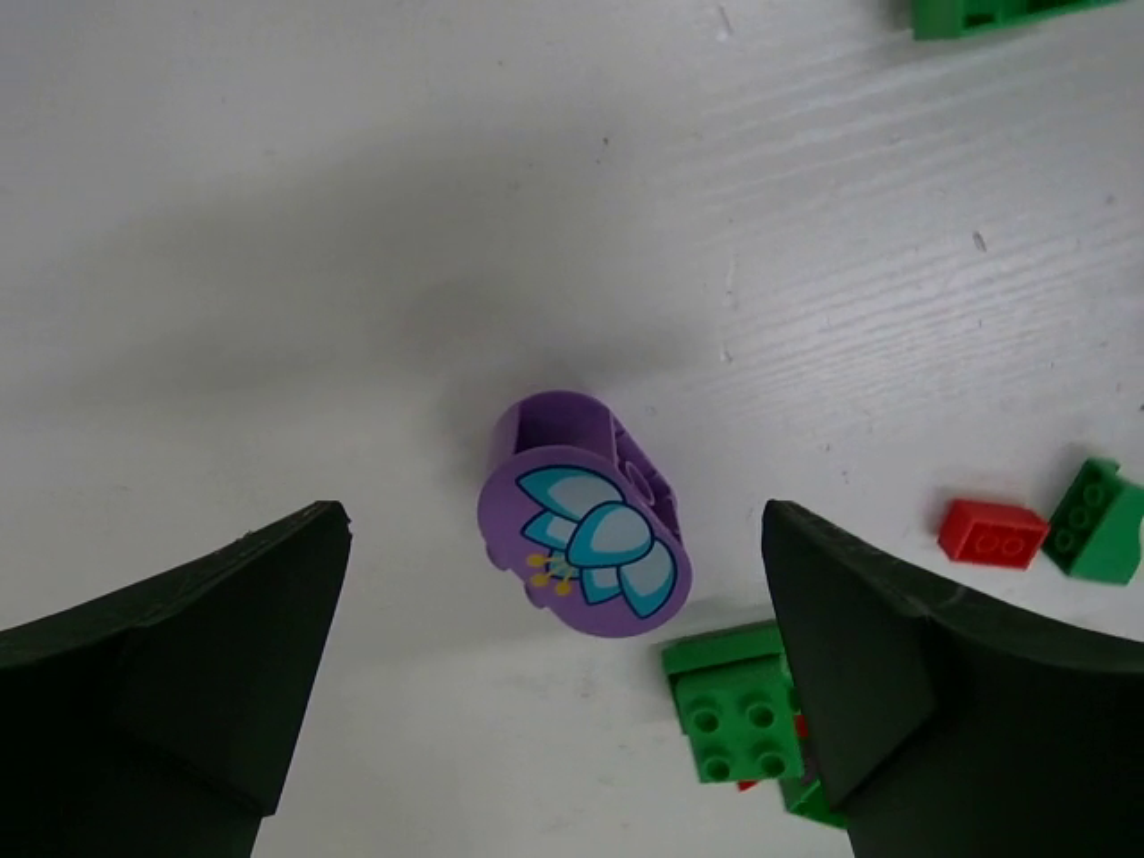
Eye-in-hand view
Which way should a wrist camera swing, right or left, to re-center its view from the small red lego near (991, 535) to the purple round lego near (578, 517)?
Left.

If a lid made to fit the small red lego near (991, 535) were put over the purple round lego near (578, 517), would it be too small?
Yes.

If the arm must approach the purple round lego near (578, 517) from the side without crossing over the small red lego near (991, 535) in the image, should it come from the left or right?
Left.

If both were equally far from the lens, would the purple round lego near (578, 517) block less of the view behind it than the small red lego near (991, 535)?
No.

